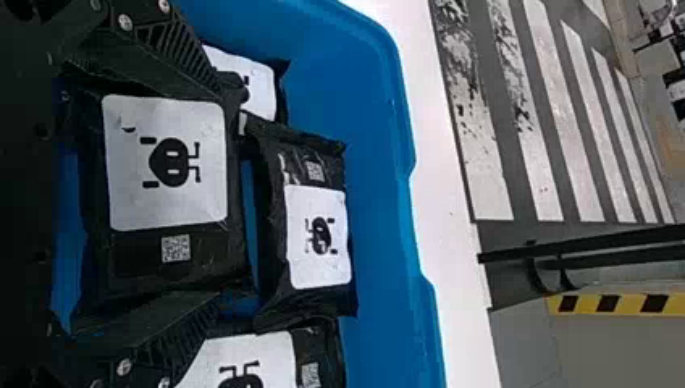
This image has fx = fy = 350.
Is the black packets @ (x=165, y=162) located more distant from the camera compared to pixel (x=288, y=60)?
No

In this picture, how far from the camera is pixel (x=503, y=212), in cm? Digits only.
198.1

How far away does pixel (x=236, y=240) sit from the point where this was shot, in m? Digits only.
0.196

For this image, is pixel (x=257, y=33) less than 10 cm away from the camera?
No

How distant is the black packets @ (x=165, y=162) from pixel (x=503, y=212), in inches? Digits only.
81.0

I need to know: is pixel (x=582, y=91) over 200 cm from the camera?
Yes

